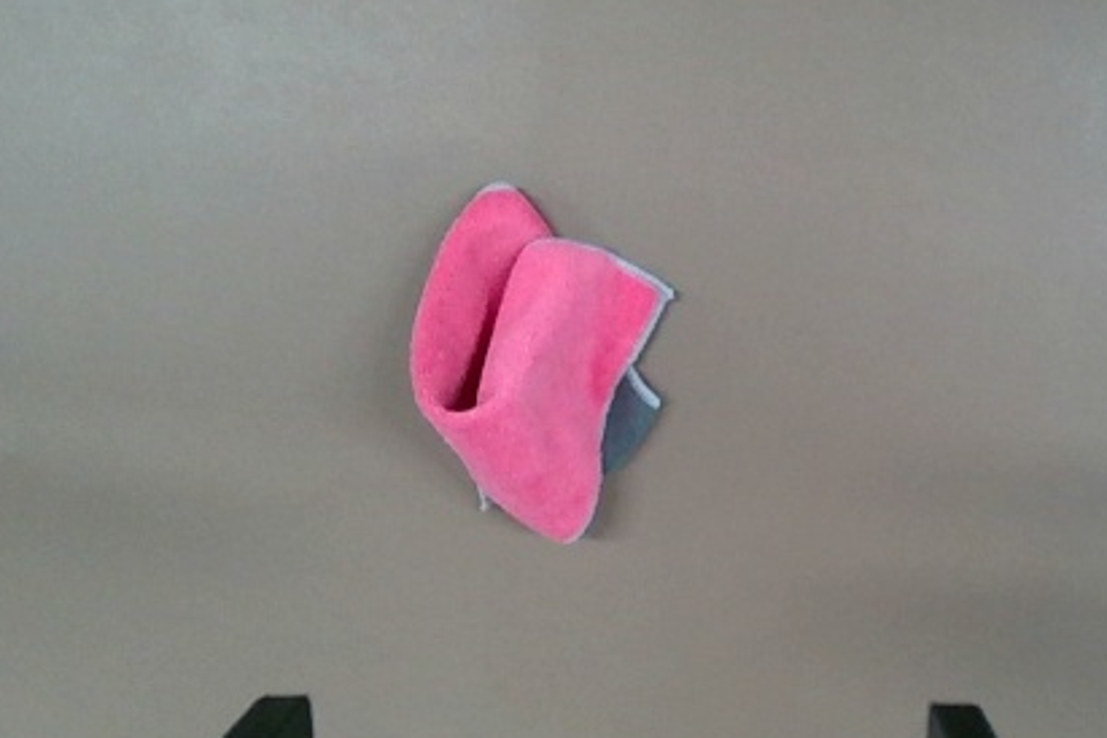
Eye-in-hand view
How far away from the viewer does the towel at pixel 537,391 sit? approximately 51.8cm
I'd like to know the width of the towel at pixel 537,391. approximately 14.0cm
